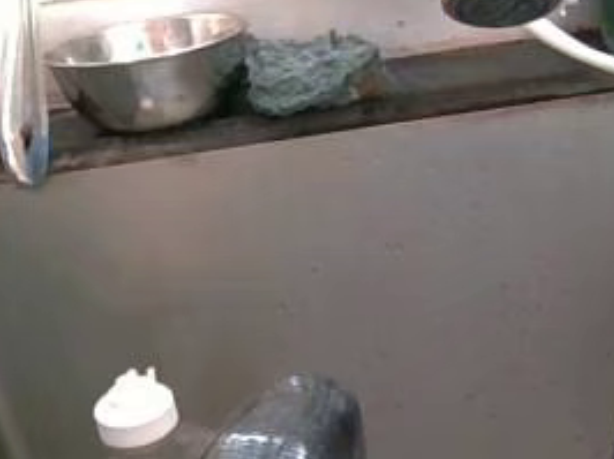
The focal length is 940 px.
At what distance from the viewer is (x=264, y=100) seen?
39.9 cm

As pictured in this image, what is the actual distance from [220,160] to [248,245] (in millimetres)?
41

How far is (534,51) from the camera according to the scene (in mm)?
430

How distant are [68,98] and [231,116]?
7.0 cm

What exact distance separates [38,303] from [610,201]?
0.864 feet

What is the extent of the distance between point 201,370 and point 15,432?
0.092 meters

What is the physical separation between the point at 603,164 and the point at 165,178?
195 millimetres

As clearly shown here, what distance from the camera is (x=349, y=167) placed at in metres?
0.406

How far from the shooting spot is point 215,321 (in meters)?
0.430

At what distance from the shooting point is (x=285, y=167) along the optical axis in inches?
15.92

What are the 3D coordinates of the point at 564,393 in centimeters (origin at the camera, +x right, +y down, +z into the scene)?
(13.4, 8.5, 46.1)

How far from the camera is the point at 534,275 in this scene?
43.3 centimetres

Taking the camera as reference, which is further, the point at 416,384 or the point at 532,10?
the point at 416,384

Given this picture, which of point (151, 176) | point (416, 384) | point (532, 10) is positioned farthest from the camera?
point (416, 384)

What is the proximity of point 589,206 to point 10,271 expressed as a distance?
0.854ft

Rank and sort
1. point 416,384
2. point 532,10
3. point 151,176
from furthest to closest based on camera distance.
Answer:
point 416,384 > point 151,176 > point 532,10

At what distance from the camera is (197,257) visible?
0.417 meters

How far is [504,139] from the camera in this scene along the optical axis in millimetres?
406

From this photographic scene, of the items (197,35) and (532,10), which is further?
(197,35)

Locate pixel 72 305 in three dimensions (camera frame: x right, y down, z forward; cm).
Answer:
(-10.3, 3.5, 42.2)

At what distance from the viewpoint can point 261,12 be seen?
0.444 meters

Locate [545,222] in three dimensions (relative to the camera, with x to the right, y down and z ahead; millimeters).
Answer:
(112, -4, 423)

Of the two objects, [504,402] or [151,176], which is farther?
[504,402]
